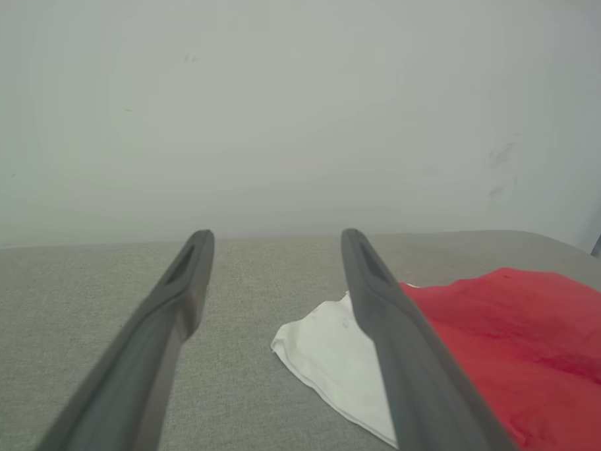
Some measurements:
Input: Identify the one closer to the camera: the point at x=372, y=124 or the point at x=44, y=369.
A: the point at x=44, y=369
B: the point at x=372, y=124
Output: A
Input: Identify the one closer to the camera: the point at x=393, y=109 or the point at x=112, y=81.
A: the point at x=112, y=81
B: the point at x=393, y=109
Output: A
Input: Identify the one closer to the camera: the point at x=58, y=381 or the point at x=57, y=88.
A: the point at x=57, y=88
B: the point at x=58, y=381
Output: B
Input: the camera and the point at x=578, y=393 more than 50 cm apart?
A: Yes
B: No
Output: B
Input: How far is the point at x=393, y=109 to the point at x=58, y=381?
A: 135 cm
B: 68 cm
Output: B
